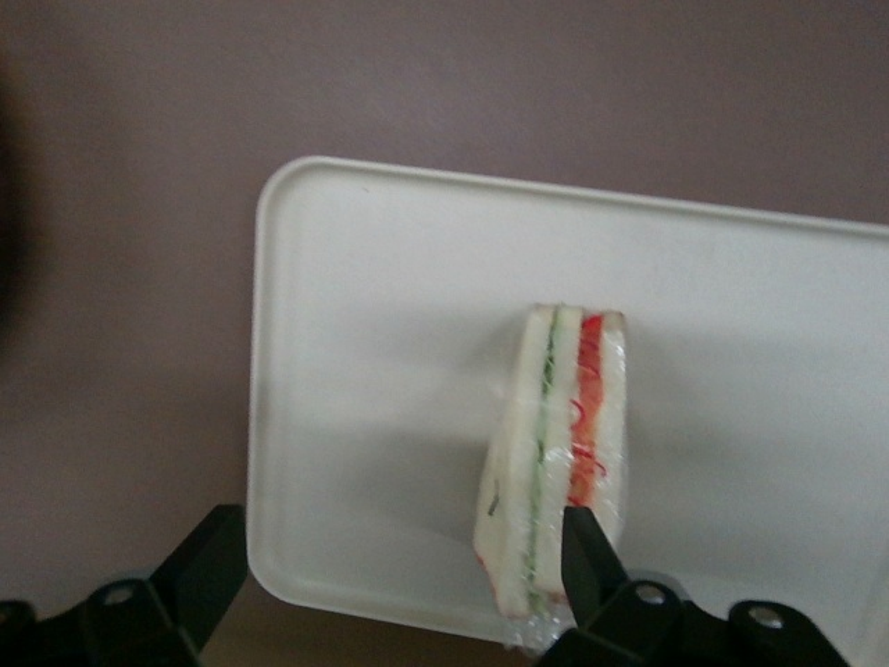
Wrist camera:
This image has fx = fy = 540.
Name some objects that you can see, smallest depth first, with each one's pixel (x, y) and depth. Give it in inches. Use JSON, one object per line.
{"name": "wrapped sandwich", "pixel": [559, 442], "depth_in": 9.2}
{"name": "white tray", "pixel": [391, 303], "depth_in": 11.5}

